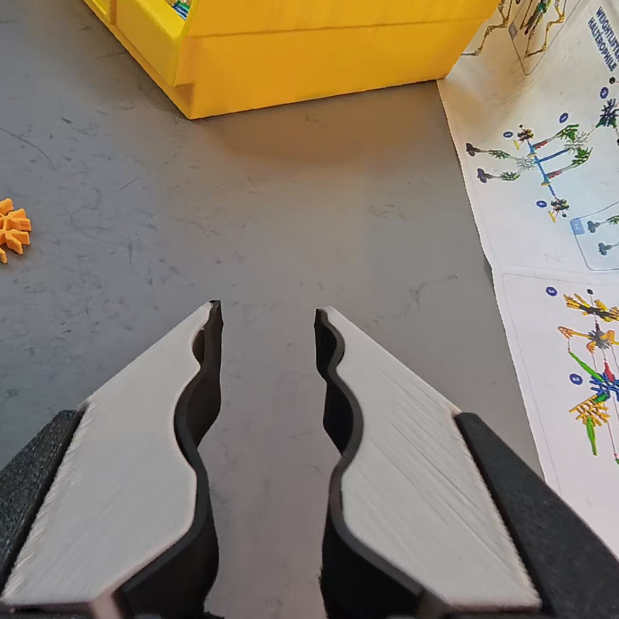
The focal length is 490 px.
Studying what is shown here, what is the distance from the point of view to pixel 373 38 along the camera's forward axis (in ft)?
1.138

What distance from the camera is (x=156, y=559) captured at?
63 millimetres

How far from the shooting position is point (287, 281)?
0.808 ft

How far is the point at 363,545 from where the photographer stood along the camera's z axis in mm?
67

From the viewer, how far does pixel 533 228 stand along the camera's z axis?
345mm

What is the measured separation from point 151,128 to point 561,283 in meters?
0.258

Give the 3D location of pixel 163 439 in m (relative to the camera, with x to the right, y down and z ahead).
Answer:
(-0.026, 0.024, 0.084)

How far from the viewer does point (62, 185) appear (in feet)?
0.770

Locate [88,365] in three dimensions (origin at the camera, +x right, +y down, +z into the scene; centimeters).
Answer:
(-8.6, 2.3, 18.2)

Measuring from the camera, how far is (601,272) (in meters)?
0.323

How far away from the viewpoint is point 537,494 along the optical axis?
78 millimetres

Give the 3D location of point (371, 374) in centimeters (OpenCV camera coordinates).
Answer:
(1.3, 1.5, 10.7)

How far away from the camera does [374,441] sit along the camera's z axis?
87mm
